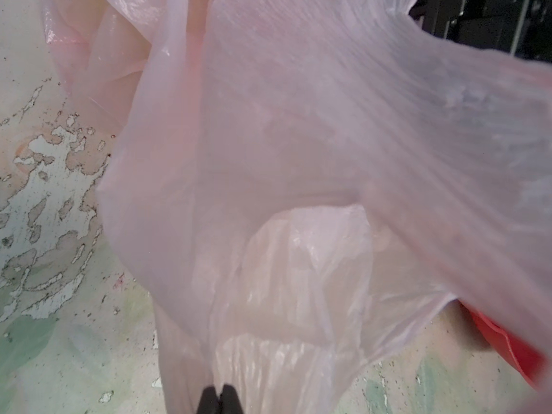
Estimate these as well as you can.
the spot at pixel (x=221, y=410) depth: 0.080m.
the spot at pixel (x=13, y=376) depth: 0.151m.
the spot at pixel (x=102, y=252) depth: 0.188m.
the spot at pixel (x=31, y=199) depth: 0.172m.
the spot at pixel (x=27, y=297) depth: 0.162m.
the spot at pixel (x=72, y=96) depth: 0.198m.
